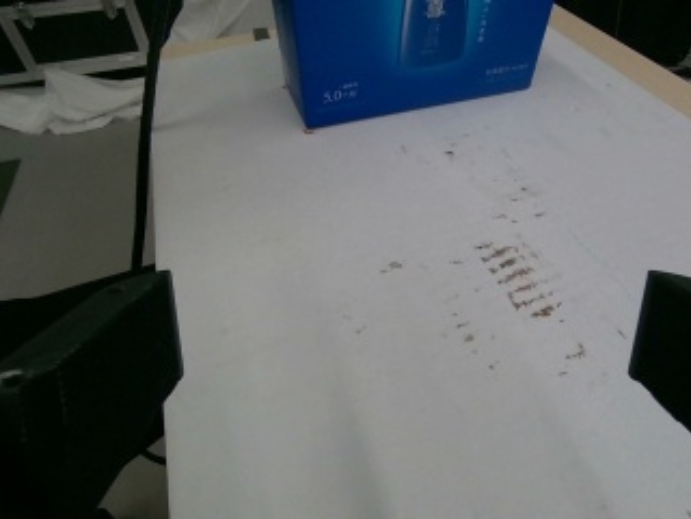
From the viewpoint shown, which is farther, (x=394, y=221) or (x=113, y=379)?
(x=394, y=221)

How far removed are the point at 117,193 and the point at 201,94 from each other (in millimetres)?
1060

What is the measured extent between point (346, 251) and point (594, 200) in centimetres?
20.5

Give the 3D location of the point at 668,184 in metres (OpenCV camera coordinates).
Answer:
(0.268, -0.062, 0.377)

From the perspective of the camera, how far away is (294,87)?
45.9 centimetres

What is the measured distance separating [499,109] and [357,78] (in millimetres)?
150

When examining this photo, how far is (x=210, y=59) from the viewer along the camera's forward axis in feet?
1.872

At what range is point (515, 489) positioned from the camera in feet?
0.753

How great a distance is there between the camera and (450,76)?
454 millimetres

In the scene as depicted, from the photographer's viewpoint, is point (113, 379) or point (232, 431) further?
point (232, 431)

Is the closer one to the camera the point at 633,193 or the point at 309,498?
the point at 309,498

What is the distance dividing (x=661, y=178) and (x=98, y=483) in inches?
17.64

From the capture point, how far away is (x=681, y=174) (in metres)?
0.385

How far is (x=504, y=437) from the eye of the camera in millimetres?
247

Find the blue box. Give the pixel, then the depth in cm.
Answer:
(413, 55), 42.7 cm

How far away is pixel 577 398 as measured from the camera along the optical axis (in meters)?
0.259

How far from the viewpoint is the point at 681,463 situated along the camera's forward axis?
9.15 inches

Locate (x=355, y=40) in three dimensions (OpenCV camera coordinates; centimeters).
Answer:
(0.9, -19.0, 40.5)
